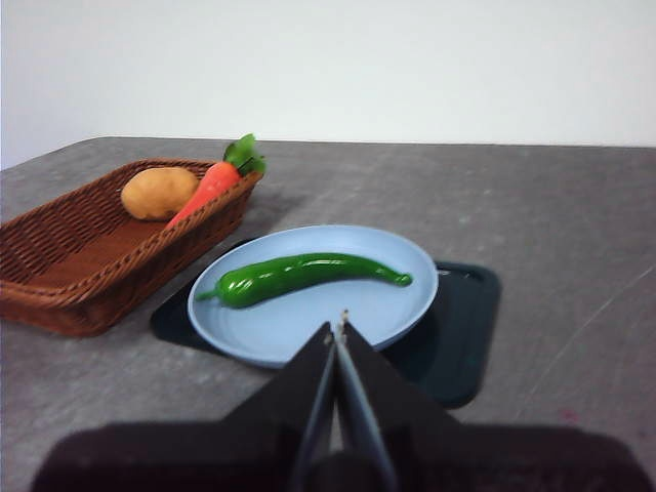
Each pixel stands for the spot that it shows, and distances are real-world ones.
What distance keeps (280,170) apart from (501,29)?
0.37 meters

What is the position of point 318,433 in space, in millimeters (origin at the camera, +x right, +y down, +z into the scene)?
(-4, 39, 95)

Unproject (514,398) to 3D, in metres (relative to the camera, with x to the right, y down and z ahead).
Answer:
(0.112, 0.097, 0.292)

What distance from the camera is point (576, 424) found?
0.27m

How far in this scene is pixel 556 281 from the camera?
15.56 inches

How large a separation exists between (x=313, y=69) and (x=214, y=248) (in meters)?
0.40

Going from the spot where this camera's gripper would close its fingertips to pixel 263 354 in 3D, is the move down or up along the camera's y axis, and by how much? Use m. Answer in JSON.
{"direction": "down", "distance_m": 0.051}

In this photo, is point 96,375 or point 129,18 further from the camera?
point 129,18

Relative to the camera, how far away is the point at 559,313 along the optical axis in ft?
1.18

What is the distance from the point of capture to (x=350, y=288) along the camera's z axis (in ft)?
1.32

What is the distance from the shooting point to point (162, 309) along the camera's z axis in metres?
0.41

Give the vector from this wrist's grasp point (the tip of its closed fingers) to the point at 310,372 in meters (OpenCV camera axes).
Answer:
(-0.006, -0.003, -0.026)

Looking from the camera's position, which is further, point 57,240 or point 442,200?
point 442,200

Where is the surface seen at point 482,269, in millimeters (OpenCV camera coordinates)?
(130, 22, 411)

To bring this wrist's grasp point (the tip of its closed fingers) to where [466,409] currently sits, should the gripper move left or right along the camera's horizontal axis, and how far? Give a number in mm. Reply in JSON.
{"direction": "right", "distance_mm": 80}

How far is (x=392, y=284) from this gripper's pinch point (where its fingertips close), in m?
0.28

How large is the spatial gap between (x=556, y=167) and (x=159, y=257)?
0.51 meters

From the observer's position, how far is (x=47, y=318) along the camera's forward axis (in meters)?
0.36

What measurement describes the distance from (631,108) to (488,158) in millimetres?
199

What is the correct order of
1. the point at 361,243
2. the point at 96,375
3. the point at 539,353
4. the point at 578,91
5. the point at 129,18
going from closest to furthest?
the point at 539,353 → the point at 96,375 → the point at 361,243 → the point at 578,91 → the point at 129,18

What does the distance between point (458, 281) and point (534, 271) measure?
0.07m

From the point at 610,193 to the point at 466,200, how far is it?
159mm

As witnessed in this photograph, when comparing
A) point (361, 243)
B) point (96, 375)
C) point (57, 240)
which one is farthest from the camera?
point (57, 240)

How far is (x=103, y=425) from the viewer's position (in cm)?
30.3

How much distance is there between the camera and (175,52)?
828 mm

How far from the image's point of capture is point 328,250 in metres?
0.44

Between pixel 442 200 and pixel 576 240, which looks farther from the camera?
pixel 442 200
